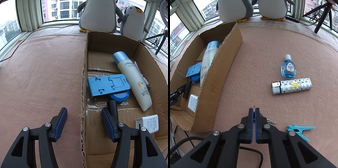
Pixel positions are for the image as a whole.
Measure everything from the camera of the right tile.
> What's the spatial distance between the cyan clothespin at (x=300, y=130) and the patterned lighter at (x=291, y=85)? (Unit: inches) A rough figure will do.
3 in.
> What's the spatial distance between the point at (x=320, y=82) and the eye-drop bottle at (x=288, y=68)? (Unit: inches) A rough figure will do.
3 in.
> What's the spatial distance between the point at (x=198, y=107) and the point at (x=251, y=157)? (Unit: inches) A rough figure will do.
5 in.
> What's the spatial distance between the point at (x=255, y=52) and the point at (x=199, y=116)? (Unit: inches) A rough figure will do.
7 in.
